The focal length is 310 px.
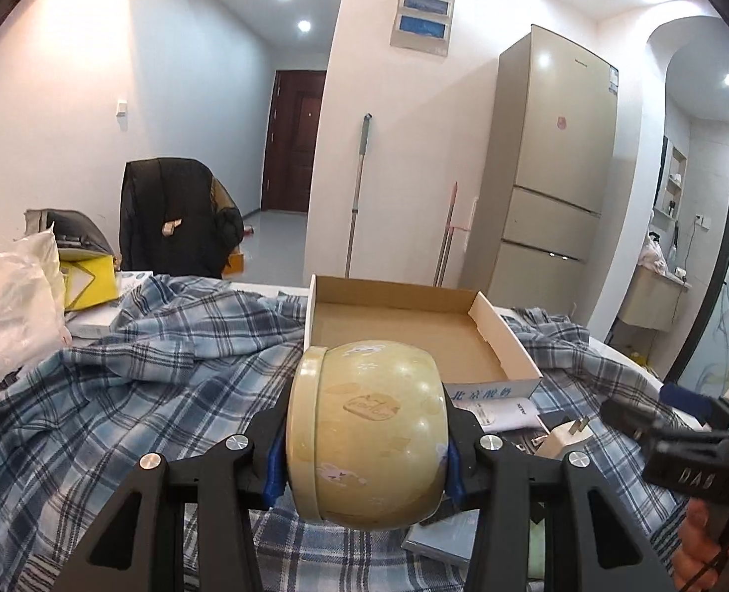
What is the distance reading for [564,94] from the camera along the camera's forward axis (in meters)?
0.897

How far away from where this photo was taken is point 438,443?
3.02 inches

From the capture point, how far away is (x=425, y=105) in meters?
1.406

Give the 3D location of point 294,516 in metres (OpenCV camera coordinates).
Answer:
(-0.045, 0.143, 0.157)

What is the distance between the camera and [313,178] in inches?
62.95

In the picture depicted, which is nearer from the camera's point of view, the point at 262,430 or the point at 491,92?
the point at 262,430

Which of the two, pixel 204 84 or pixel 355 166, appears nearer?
pixel 355 166

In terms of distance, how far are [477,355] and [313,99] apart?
14.090 ft

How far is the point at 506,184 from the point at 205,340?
1.339 m

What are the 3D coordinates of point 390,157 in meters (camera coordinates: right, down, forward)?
(0.143, -0.750, 1.540)

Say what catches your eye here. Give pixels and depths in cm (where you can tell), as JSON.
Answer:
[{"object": "tall fridge", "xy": [553, 178], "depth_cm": 107.4}, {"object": "cream round jar", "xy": [369, 437], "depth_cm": 7.5}, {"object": "white plastic bag", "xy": [11, 307]}, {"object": "yellow packet", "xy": [88, 280]}]

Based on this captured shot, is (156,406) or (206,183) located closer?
(156,406)

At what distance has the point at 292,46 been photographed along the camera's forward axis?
2.991 metres

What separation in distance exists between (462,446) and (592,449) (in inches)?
11.11

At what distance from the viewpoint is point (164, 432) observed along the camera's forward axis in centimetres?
18.5

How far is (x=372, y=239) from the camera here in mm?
1725

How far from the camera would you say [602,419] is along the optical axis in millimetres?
263

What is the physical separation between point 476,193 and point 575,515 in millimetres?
1768
